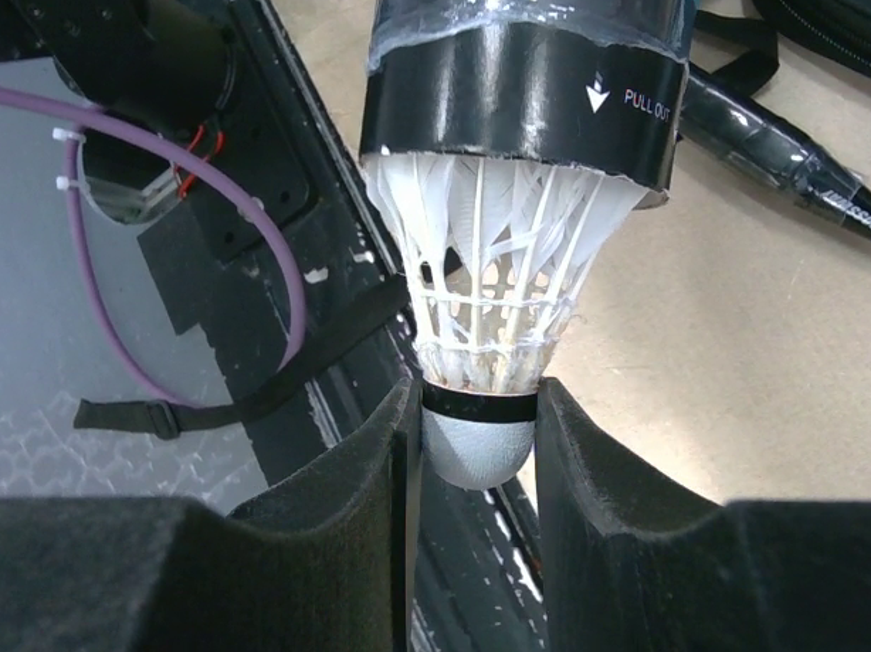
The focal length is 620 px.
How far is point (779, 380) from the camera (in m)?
0.247
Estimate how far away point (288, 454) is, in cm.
31.7
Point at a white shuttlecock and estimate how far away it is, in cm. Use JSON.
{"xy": [526, 216], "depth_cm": 11.7}
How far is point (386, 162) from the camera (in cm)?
12.0
